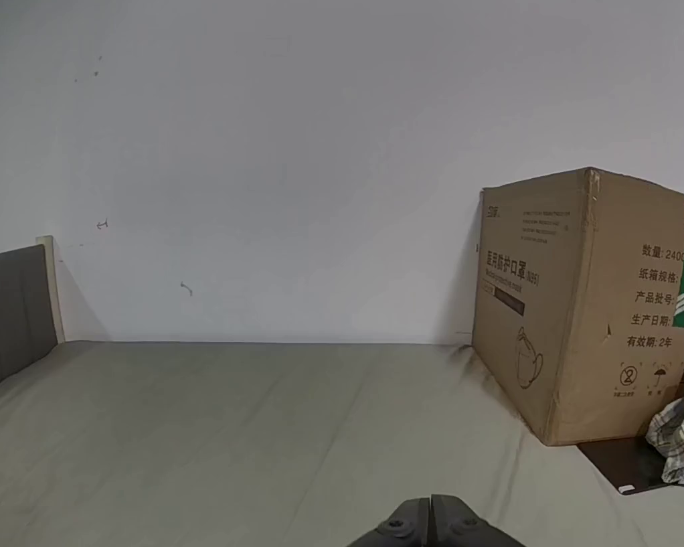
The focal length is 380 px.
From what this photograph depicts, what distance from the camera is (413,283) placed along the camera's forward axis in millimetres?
1159

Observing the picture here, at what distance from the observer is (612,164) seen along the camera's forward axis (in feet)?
3.41

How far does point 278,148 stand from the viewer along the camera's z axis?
1.13 metres

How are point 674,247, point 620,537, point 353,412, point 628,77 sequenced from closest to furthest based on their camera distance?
point 620,537, point 674,247, point 353,412, point 628,77

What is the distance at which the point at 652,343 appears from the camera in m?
0.52

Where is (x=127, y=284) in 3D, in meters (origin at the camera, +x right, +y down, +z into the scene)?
(-0.756, 0.012, 1.227)

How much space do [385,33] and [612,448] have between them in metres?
1.26

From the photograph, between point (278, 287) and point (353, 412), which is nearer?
point (353, 412)

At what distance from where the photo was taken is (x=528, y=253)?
73.7cm

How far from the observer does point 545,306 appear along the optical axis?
64.2 centimetres

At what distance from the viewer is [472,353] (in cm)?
107.6

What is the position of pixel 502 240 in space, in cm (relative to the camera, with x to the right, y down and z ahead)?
(40.5, -9.3, 91.1)

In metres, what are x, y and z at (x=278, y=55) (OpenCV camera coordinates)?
(-0.231, -0.678, 1.088)

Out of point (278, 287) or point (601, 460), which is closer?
point (601, 460)

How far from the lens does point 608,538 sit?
321 mm

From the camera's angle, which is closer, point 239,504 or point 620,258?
point 239,504

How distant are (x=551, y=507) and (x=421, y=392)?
0.43 m

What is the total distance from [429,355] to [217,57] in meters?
1.16

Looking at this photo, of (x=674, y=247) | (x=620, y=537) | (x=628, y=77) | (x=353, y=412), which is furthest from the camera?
(x=628, y=77)

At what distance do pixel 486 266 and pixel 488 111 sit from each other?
0.49m

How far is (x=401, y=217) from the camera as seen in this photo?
1.13 m

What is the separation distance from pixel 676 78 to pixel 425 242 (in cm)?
121.3

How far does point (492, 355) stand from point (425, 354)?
20.6 cm
